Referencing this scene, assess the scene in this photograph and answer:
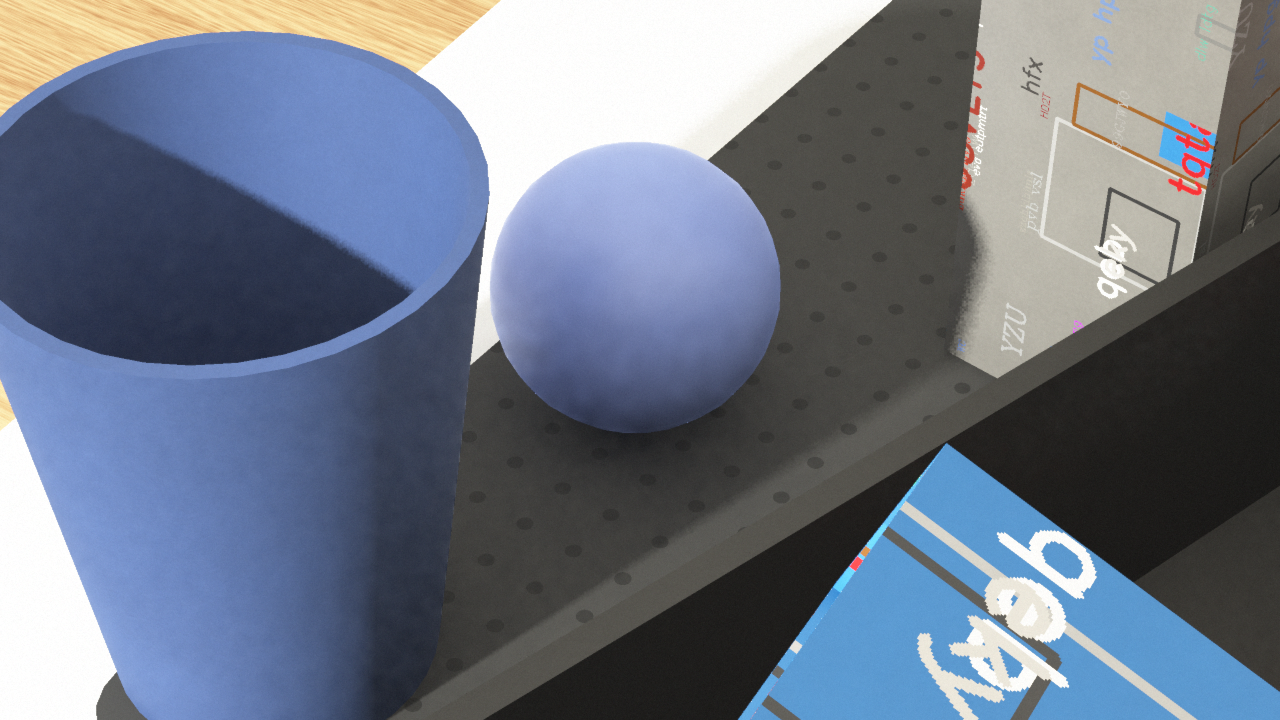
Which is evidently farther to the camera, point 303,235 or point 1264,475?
point 1264,475

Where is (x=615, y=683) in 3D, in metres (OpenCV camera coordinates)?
(-0.004, 0.049, 0.420)

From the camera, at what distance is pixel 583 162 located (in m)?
0.53

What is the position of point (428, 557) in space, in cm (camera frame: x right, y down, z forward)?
(-3.6, 3.4, 47.6)

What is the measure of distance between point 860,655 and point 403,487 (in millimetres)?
159

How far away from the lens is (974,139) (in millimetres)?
529

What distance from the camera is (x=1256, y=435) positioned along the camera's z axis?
518 millimetres

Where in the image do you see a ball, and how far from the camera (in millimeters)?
[634,287], 512 millimeters

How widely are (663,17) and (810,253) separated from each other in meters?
0.09

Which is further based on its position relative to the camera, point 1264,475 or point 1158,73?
point 1264,475

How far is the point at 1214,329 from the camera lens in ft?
1.58

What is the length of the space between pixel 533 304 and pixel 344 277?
0.04 m

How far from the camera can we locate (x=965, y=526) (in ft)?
1.06

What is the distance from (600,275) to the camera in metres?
0.51

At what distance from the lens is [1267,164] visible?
1.694ft

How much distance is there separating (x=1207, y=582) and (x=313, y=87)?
0.623ft

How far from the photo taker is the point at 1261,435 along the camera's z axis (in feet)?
1.70

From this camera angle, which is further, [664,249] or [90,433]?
[664,249]
